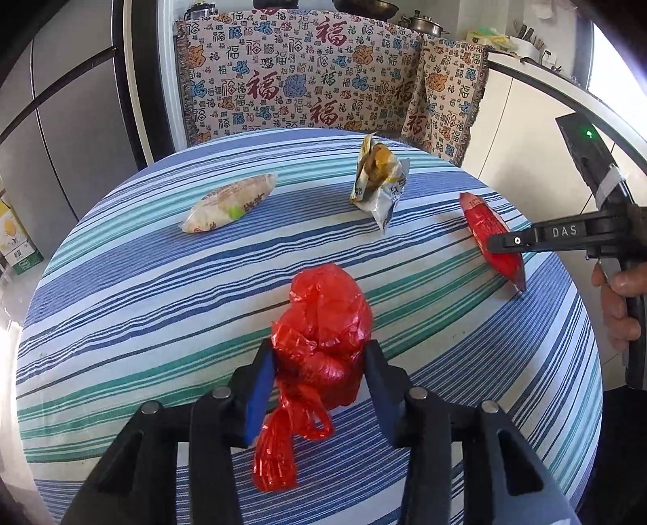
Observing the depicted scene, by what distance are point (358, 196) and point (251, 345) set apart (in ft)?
0.476

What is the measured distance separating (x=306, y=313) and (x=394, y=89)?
44.13 inches

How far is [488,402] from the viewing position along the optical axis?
2.44 inches

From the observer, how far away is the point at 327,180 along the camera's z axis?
263mm

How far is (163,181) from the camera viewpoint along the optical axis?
0.832 feet

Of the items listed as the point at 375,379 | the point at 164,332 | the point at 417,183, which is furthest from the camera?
the point at 417,183

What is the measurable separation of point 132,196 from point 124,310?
181 mm

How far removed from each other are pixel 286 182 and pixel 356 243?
115mm

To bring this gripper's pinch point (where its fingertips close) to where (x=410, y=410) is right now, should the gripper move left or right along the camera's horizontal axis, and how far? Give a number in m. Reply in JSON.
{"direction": "right", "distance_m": 0.030}

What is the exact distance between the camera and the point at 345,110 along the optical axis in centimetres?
84.2

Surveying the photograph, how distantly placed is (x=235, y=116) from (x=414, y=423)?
0.990m

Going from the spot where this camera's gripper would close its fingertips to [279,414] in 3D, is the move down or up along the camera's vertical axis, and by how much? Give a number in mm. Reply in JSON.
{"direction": "down", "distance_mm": 28}

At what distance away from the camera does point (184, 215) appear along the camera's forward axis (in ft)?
0.688

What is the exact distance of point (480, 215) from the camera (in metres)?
0.204

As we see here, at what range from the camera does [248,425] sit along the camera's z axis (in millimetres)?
65

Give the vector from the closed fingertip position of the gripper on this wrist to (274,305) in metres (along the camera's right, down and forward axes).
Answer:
(-0.028, -0.018, 0.026)

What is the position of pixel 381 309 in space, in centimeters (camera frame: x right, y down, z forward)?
(4.2, 2.1, 16.0)

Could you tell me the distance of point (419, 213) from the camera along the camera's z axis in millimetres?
236

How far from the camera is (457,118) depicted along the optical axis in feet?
2.292

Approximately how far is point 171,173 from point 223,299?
0.762 feet

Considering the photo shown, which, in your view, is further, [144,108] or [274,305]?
[144,108]

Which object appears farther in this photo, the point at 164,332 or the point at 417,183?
the point at 417,183

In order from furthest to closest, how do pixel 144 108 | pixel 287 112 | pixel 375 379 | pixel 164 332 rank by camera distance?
pixel 287 112 → pixel 144 108 → pixel 164 332 → pixel 375 379

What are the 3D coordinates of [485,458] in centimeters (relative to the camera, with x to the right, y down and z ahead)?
(4.6, 4.9, 4.2)

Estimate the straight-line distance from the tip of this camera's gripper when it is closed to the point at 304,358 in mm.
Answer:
26

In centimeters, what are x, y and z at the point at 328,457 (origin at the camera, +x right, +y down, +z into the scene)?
(0.5, 9.1, 10.1)
